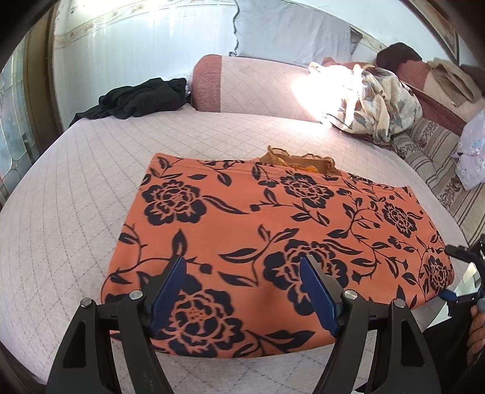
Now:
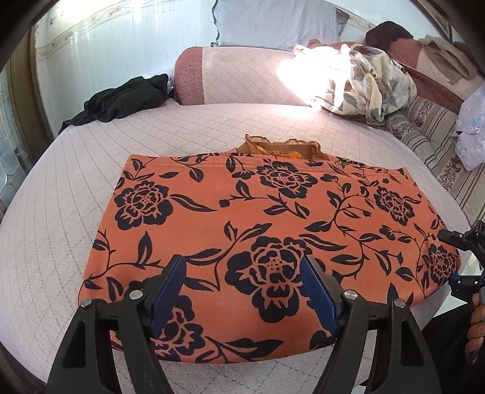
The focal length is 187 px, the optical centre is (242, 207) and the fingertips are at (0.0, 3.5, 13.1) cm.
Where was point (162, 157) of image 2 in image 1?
[189, 159]
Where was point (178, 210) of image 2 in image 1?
[212, 210]
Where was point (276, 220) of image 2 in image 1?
[302, 226]
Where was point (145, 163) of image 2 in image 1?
[172, 163]
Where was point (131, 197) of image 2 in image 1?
[160, 194]
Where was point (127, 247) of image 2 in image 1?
[160, 242]
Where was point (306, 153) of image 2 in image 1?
[321, 168]
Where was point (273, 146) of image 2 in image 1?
[292, 159]
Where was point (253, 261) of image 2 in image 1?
[287, 260]
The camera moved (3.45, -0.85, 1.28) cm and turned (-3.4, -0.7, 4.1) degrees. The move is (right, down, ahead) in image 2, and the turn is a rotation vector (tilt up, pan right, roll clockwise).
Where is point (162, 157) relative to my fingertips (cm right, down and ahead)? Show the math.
In image 1: (189, 159)
Lens distortion: too large to triangulate
Estimated depth ~ 24.1 cm
Right of the camera ~ -11.3 cm
Down from the camera ~ -7.2 cm
From the fingertips = (right, down, depth) - fingertips = (-11.3, -7.2, 24.1) - (0.0, 3.5, 13.1) = (-11.3, -10.7, 11.0) cm
Between the fingers? no
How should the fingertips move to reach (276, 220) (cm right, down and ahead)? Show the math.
In image 1: (302, 226)
Lens distortion: too large to triangulate
Estimated depth ~ 17.7 cm
Right of the camera = (x - centre x) * depth / focal length = (276 - 242) * 17.7 / 187 = 3.2 cm
Down from the camera = (y - centre y) * depth / focal length = (220 - 207) * 17.7 / 187 = 1.2 cm
From the fingertips = (right, down, depth) - fingertips = (3.2, 1.2, 17.7) - (0.0, 3.5, 13.1) = (3.2, -2.3, 4.6) cm
Between the fingers? no
